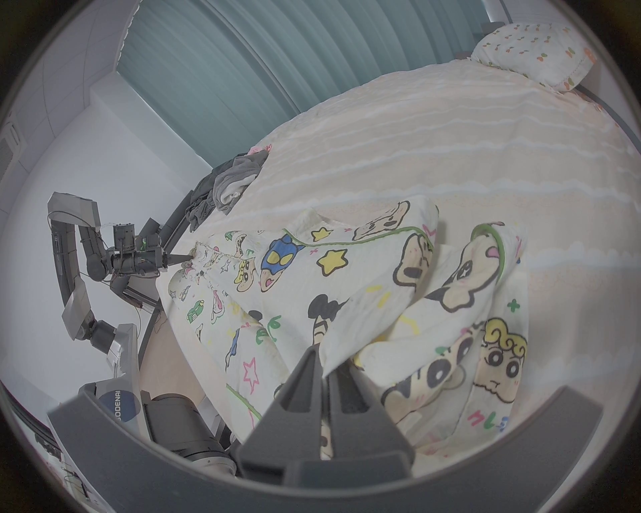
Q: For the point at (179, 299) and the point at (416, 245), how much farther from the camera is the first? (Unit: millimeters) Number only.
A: 223
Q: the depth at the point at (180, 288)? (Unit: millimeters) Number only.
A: 354
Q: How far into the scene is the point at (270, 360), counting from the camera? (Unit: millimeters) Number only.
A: 109
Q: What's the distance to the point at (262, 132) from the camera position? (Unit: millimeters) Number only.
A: 1533
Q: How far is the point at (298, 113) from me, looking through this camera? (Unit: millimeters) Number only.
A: 1266
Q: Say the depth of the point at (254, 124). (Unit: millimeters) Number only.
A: 1450
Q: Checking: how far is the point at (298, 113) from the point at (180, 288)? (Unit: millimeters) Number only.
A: 1642
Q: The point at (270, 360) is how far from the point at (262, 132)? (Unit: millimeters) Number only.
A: 2066
